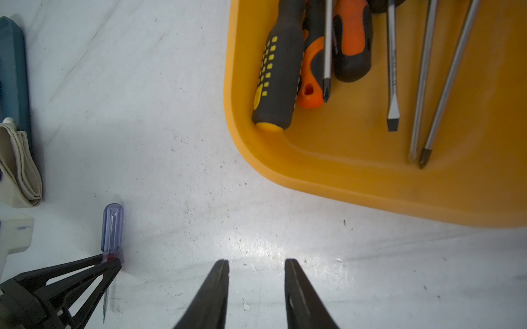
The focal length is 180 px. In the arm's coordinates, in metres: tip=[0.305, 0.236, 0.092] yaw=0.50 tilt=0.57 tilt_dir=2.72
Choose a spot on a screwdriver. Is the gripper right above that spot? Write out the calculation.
Screwdriver: at (279, 79)
Spot straight below the gripper: (288, 223)
Error right in the image ≈ 0.003 m
Error up in the image ≈ 0.100 m
Image right, in the arm's axes = (cos(yaw), sin(yaw)) = (cos(0.50), sin(0.50)) = (0.878, 0.479)
Image up, in the arm's axes = (-sin(yaw), cos(yaw)) = (-0.479, 0.878)
Move = error right · image right + error up · image up = 0.003 · (0.878, 0.479) + 0.100 · (-0.479, 0.878) = (-0.045, 0.089) m
New position = tip + move = (0.305, 0.236) + (-0.045, 0.089) = (0.260, 0.325) m
Length of the move = √((-0.045)² + 0.089²) = 0.100 m
Lined up (within 0.02 m)? 0.100 ≥ 0.02, so no
